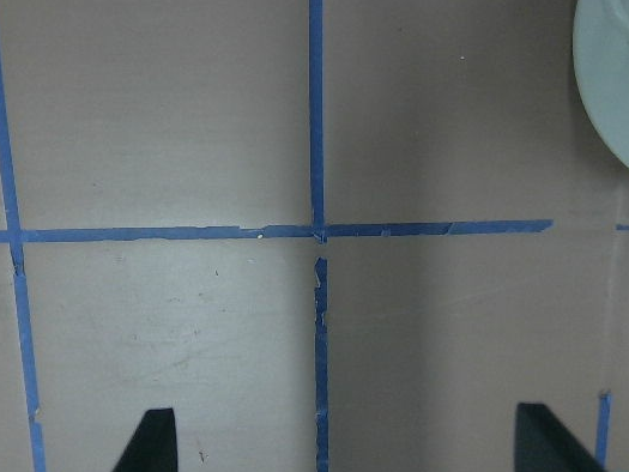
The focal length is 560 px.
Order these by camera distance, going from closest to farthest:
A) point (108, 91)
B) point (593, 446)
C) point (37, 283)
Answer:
point (108, 91) → point (37, 283) → point (593, 446)

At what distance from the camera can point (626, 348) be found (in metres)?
0.472

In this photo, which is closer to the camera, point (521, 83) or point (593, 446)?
point (521, 83)

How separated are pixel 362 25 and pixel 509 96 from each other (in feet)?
0.408

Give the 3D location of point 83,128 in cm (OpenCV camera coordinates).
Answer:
(-17.6, -8.2, 41.6)

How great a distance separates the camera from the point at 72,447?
470 millimetres

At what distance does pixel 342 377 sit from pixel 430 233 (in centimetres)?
14.1

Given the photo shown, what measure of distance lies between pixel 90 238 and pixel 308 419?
0.765ft

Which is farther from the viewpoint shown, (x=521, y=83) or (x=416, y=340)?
(x=416, y=340)

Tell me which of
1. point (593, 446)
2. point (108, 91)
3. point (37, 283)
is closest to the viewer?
point (108, 91)

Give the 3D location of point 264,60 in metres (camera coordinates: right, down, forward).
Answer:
(-0.038, -0.131, 0.411)

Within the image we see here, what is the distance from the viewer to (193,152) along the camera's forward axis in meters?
0.423

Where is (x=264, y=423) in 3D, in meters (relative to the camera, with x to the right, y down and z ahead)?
(-0.043, 0.158, 0.472)

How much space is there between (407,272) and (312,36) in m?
0.198

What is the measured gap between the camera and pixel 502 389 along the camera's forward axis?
0.475 m

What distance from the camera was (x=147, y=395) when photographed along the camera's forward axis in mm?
463

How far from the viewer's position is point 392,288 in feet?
1.485

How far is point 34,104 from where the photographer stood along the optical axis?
1.347 feet

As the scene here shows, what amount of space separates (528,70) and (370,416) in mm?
305

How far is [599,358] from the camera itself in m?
0.473

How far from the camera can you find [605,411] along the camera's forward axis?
0.484m

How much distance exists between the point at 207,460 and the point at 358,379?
0.484 ft

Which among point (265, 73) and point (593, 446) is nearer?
point (265, 73)
